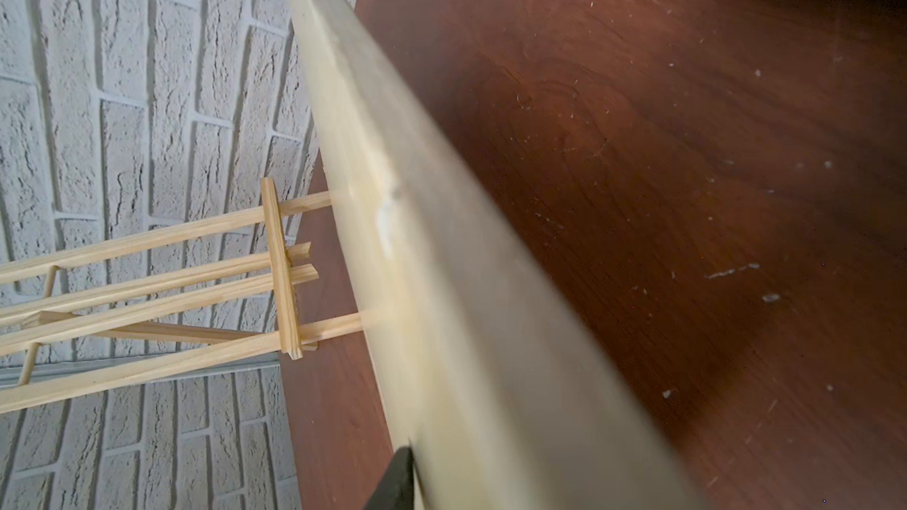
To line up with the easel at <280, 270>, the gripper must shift left.
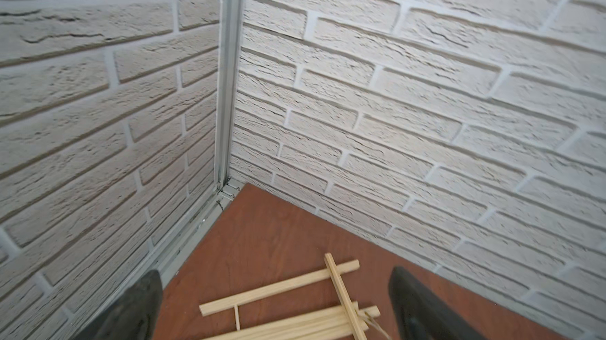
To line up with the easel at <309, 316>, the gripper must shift right.
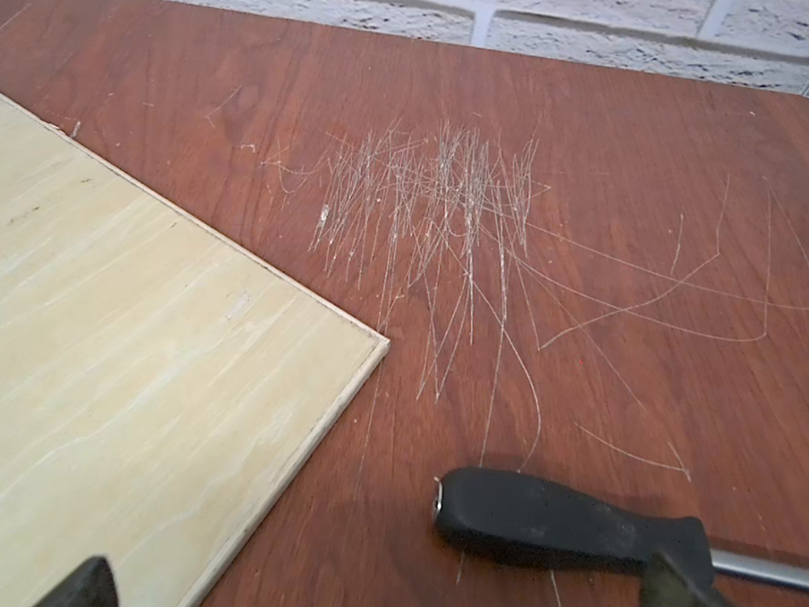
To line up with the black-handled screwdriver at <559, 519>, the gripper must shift right.
